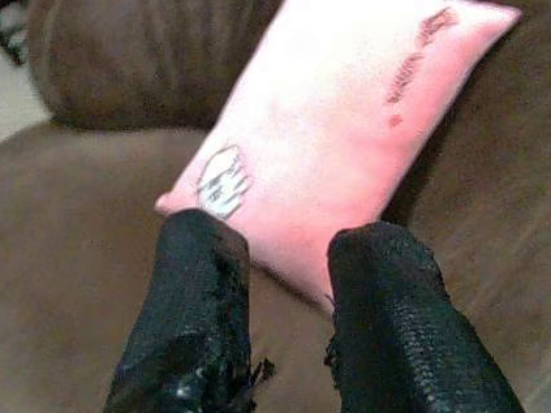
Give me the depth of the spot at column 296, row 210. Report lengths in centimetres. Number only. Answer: 59.1
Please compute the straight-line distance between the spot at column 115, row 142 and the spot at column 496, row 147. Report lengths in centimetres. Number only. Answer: 57.0
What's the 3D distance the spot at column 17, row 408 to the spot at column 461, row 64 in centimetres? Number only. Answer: 57.2
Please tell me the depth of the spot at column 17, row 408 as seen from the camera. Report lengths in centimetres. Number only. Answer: 50.1
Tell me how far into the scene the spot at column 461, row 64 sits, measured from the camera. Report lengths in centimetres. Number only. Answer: 57.4
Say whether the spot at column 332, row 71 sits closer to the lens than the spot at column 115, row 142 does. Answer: Yes.
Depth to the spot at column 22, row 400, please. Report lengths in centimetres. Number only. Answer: 50.5
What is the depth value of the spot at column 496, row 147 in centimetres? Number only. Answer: 52.5
